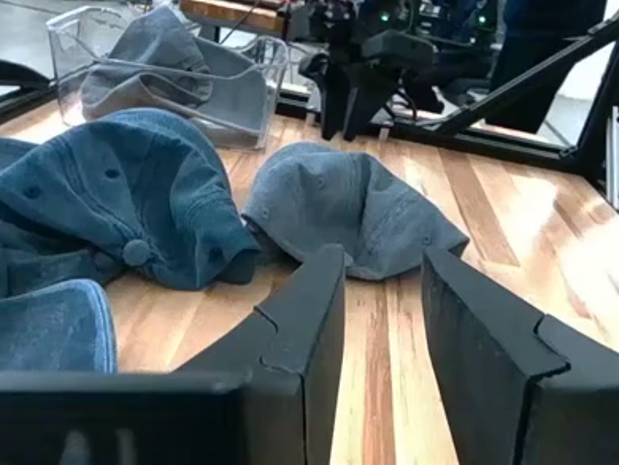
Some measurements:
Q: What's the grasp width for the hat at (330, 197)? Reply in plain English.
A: Measured across, the hat at (330, 197) comes to 90mm.
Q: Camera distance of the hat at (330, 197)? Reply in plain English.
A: Relative to the camera, the hat at (330, 197) sits at a depth of 424mm.
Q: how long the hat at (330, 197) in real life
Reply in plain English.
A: The longest visible dimension of the hat at (330, 197) is 178mm.
